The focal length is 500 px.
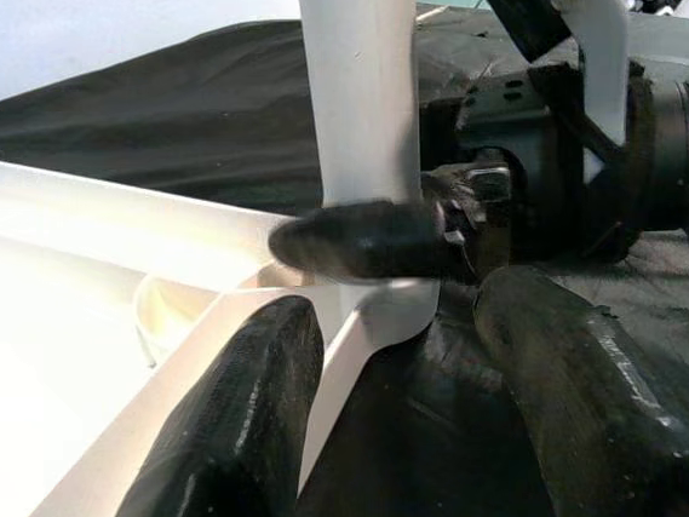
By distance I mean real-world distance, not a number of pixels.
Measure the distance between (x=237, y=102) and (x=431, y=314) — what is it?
0.27 meters

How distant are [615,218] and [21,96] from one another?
0.52 metres

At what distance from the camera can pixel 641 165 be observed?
12.8 cm

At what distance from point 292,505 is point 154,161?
307 millimetres

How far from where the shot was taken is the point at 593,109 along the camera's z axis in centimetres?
12.8

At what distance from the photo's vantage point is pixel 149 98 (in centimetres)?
42.7

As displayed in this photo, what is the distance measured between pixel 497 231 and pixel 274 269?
0.293 feet

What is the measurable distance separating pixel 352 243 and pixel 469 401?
0.275 ft

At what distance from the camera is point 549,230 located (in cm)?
14.1

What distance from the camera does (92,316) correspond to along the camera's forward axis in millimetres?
217

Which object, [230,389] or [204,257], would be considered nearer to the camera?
[230,389]

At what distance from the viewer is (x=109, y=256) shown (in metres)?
0.22

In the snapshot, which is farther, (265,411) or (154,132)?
(154,132)

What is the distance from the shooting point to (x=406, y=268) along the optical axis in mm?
138

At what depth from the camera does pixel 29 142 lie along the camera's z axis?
15.09 inches

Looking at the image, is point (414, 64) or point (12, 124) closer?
point (414, 64)

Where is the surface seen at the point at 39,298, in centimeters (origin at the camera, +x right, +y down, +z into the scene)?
(-14.0, 1.8, 22.9)

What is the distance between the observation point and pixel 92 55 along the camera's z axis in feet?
1.75

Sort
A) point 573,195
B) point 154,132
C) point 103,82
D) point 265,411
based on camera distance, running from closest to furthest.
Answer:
point 265,411, point 573,195, point 154,132, point 103,82

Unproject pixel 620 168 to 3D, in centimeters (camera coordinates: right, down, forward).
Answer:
(7.4, -2.4, 12.9)

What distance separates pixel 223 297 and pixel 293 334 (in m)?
0.10

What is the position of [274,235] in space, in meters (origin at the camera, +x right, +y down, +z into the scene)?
(-0.024, -0.008, 0.173)

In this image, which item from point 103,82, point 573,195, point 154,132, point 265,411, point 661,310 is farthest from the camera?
point 103,82
